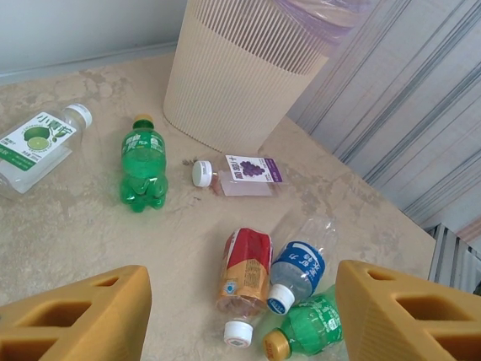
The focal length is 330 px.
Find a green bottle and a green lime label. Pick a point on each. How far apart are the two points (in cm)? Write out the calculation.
Green bottle: pixel (144, 184), depth ≈ 41.3 cm
Green lime label: pixel (141, 141), depth ≈ 45.1 cm
Gap across the image ≈ 5.8 cm
Depth gap = 45.1 - 41.3 = 3.8 cm
Straight-line distance = √(gap across the image² + depth gap²) = √(5.8² + 3.8²) = 6.9 cm
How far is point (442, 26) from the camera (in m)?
0.603
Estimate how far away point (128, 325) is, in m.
0.078
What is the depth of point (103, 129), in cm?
51.9
